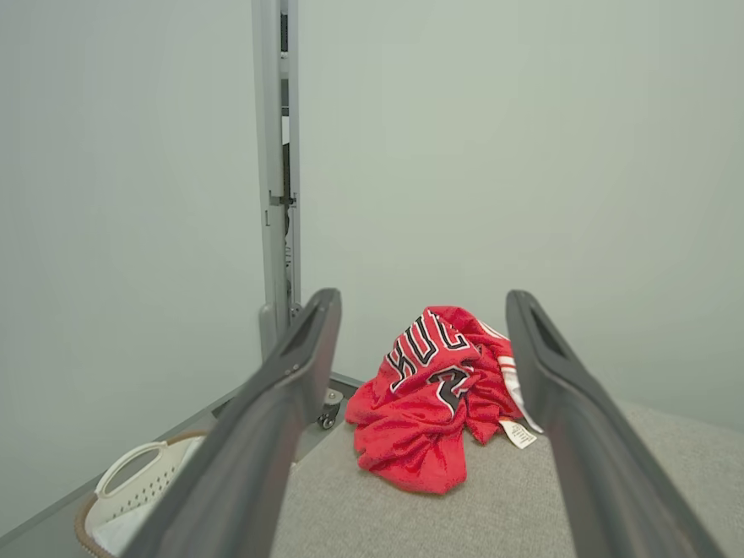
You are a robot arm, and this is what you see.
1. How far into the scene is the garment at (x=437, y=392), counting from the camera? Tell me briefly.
Estimated at 39 cm.
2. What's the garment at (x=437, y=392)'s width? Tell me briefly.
Roughly 13 cm.
